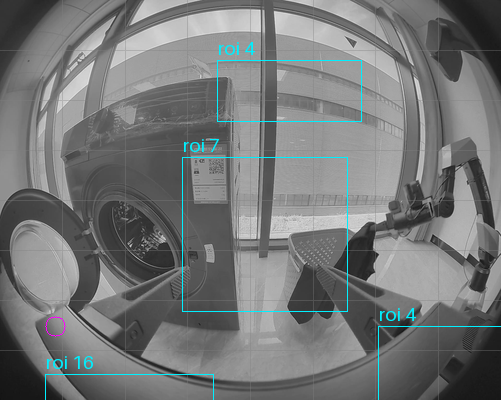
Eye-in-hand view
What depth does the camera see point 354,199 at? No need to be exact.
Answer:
Relative to the camera, point 354,199 sits at a depth of 100 cm.
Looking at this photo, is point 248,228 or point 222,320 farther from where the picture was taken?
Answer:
Comparing point 248,228 with point 222,320, the object at greater depth is point 248,228.
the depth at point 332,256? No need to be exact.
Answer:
The range from the camera to point 332,256 is 68 cm.
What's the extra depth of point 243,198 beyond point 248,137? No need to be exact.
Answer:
Behind point 248,137, at a greater camera distance, sits point 243,198, by 14 cm.
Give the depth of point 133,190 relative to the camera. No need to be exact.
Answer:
From where the picture was taken, point 133,190 is about 25 cm away.
